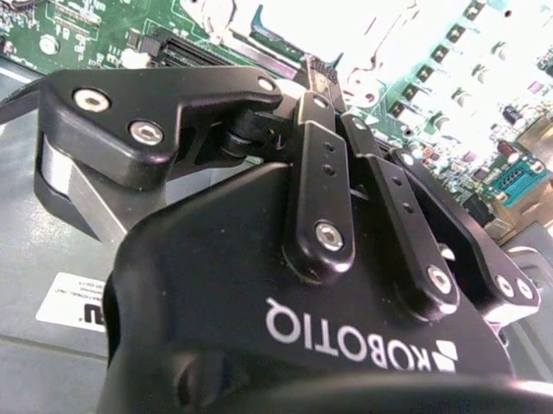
Q1. Does the spot at pixel (225, 251) appear deeper in the image than the spot at pixel (173, 24)?
A1. no

Q2. Under 5 cm from the camera, the spot at pixel (85, 179)?
A2. no

Q3. What's the distance between the spot at pixel (95, 141) and the spot at pixel (225, 251) (cm)? No need to be exact.
A3. about 4 cm

Q4. how much farther is the spot at pixel (26, 67) compared to the spot at pixel (95, 141)
Report lengths in cm. No need to be exact.
A4. about 7 cm

Q5. what is distance of the spot at pixel (169, 245) to the camera
Report lengths in cm. No need to be exact.
A5. about 6 cm

Q6. Estimate the camera's range to the spot at pixel (225, 253). Report lengths in cm. No need to be exact.
A6. about 7 cm

Q7. The spot at pixel (169, 245) to the spot at pixel (85, 179), how far (cm)? No need to be exact.
A7. about 3 cm

